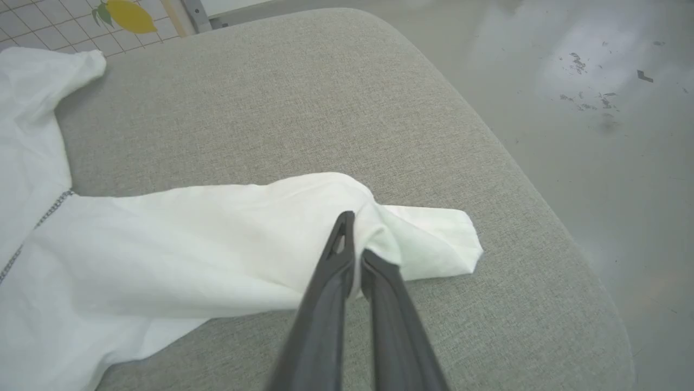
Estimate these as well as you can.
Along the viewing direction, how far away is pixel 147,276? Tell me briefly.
The scene depth at pixel 147,276 is 16.2 cm.
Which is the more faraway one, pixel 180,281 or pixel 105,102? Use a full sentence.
Of the two, pixel 180,281 and pixel 105,102, the farther is pixel 105,102.
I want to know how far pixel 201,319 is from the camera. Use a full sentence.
Seen from the camera, pixel 201,319 lies at a depth of 18.0 cm.
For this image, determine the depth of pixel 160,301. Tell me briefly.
The camera sees pixel 160,301 at a depth of 17.0 cm.
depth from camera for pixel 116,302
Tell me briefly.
Along the camera's viewing axis, pixel 116,302 is 17.2 cm out.
